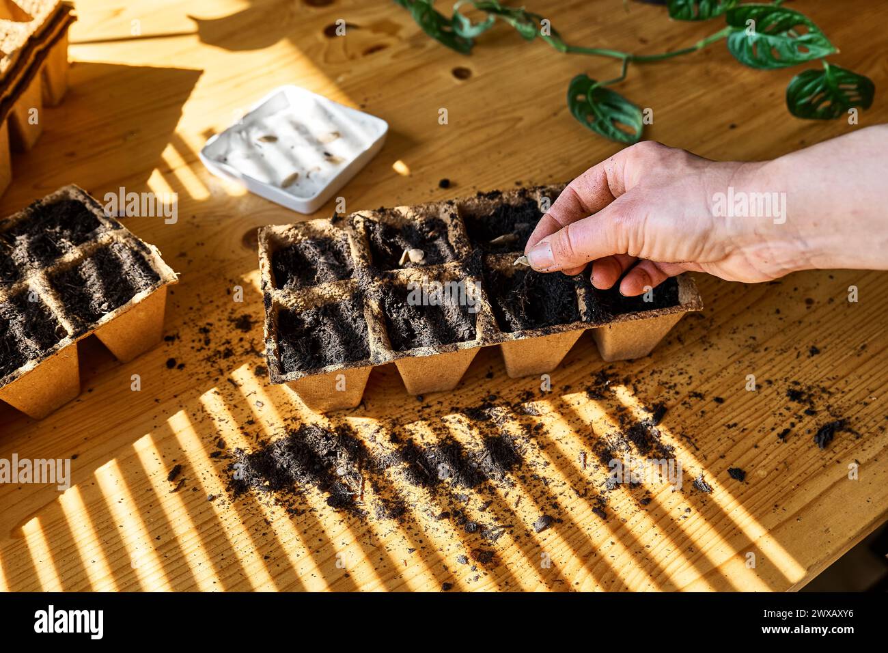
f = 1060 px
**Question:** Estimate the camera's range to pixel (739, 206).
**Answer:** 44.5 centimetres

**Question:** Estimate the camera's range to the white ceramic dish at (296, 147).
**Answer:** 58.7 centimetres

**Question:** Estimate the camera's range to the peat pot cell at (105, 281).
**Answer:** 50.0 centimetres

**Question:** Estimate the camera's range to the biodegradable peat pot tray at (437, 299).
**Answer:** 49.6 centimetres

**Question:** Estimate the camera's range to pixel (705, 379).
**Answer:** 51.6 centimetres

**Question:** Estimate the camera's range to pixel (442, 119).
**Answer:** 62.4 centimetres

